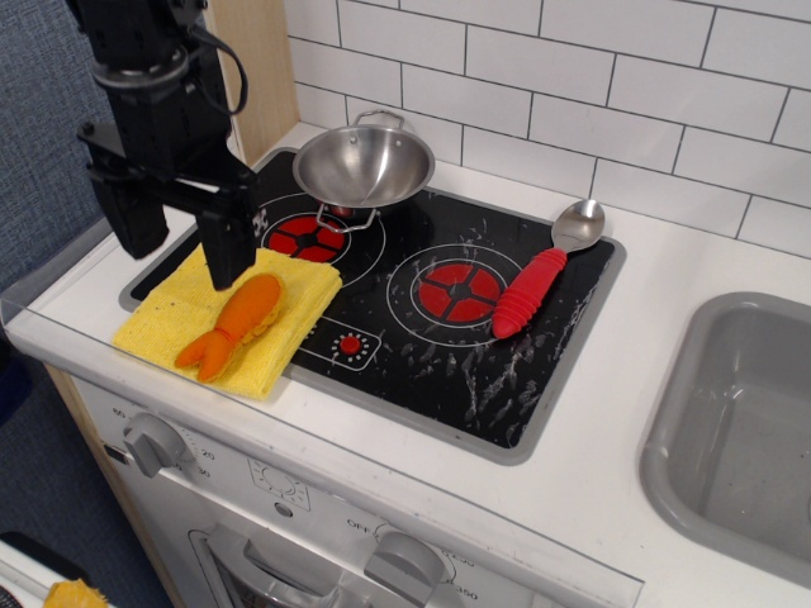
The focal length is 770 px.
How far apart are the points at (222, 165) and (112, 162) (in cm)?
6.4
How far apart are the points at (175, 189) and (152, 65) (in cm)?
6.6
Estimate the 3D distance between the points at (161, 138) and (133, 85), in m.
0.03
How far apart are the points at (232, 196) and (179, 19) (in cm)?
7.6
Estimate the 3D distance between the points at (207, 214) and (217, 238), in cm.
1.2
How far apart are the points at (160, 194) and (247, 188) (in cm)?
5.7
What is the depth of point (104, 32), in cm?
30.4
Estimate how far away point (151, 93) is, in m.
0.32
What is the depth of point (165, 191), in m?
0.36
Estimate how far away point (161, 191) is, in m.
0.36
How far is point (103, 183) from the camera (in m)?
0.37
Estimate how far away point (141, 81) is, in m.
0.31
